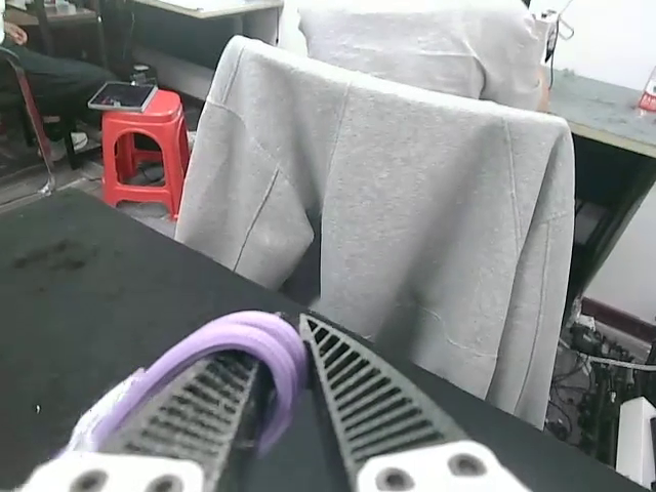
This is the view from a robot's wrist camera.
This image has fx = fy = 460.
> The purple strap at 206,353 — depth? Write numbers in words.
one hundred fourteen millimetres
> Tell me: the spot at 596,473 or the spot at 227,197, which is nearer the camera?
the spot at 596,473
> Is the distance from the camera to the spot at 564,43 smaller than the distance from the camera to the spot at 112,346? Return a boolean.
false
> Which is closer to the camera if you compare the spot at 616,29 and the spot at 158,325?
the spot at 158,325
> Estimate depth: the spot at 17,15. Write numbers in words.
one thousand six hundred nineteen millimetres
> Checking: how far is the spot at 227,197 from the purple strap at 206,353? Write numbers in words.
five hundred seventy-eight millimetres
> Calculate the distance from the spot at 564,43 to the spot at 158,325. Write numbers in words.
one thousand seven hundred fifteen millimetres
